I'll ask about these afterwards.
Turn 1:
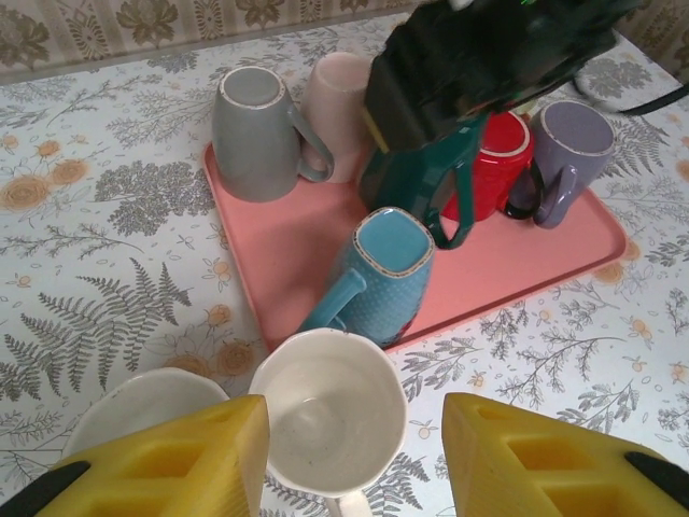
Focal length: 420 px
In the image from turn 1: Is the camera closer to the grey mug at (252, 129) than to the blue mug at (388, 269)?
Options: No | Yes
No

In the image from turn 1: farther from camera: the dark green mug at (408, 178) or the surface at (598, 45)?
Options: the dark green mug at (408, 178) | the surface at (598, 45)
the dark green mug at (408, 178)

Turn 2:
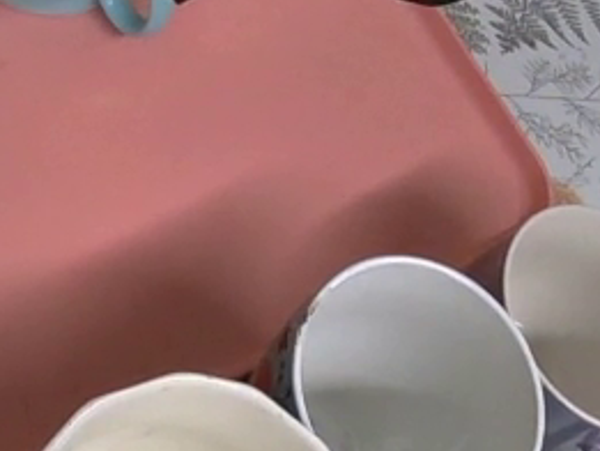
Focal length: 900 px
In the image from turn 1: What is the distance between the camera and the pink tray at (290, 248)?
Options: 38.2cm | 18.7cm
38.2cm

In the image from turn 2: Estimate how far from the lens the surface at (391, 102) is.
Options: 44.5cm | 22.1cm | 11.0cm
44.5cm

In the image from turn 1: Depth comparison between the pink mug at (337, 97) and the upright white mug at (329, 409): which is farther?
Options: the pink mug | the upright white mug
the pink mug

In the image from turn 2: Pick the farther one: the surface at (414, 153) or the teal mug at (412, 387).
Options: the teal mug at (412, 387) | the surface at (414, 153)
the surface at (414, 153)

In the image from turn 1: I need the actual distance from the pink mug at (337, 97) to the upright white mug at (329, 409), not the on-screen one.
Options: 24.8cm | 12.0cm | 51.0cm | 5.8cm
24.8cm

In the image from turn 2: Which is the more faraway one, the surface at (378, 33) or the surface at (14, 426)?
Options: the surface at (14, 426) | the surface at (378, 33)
the surface at (378, 33)

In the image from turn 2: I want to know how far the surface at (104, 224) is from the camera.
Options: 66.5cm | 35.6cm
35.6cm

